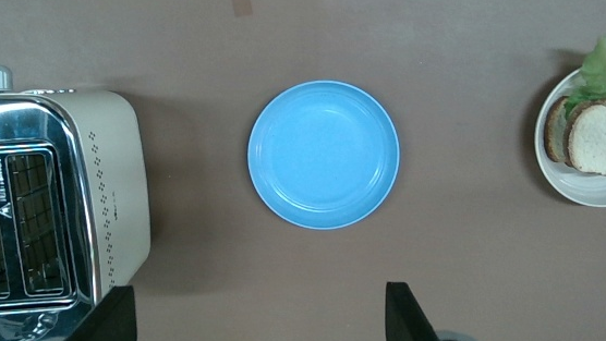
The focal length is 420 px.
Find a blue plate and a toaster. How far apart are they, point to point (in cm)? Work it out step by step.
Blue plate: pixel (324, 151), depth ≈ 56.8 cm
Toaster: pixel (43, 195), depth ≈ 41.7 cm
Offset in the image plane ≈ 29.4 cm
Depth offset = 56.8 - 41.7 = 15.1 cm
Distance = √(offset in the image plane² + depth offset²) = √(29.4² + 15.1²) = 33.1 cm
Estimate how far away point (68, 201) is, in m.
0.397
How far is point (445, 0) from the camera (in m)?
0.556
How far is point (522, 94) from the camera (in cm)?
57.3
